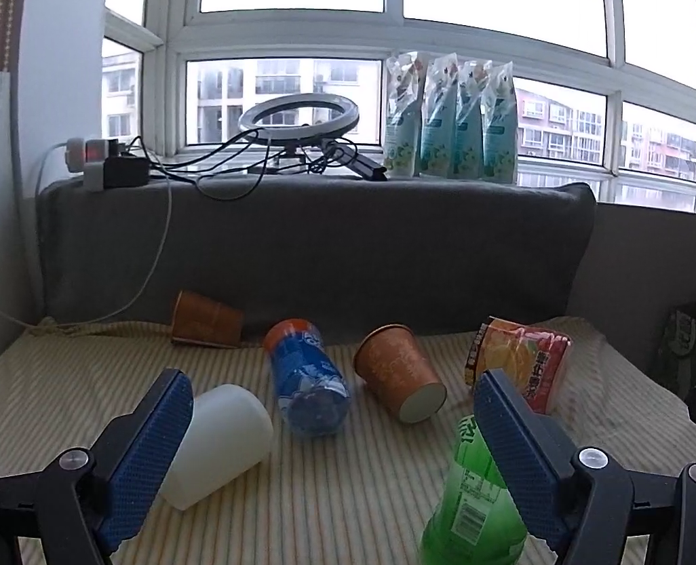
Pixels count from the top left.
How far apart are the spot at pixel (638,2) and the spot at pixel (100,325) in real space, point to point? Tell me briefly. Around 202.4 centimeters, point to point.
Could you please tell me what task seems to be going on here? Picking up scattered items with a gripper
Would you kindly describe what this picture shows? A two-fingered gripper reaches over a striped cloth scattered with cups, bottles and a colourful food container, with a grey-covered ledge and windows behind.
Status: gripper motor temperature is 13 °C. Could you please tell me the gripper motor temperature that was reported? 13 °C
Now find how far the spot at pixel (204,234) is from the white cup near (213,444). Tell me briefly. The distance is about 30.3 centimeters.
